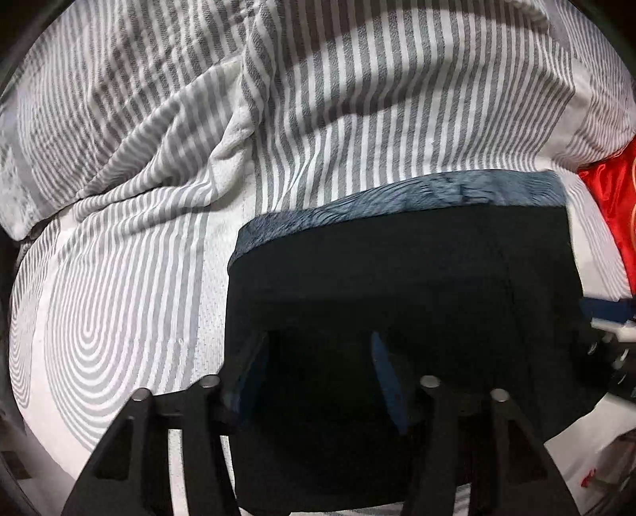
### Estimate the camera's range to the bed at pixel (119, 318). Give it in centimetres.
18.1 centimetres

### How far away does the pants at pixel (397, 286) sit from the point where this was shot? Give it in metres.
0.116 metres

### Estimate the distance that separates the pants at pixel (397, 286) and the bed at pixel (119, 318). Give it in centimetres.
25.7 centimetres

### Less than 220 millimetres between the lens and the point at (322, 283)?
Yes

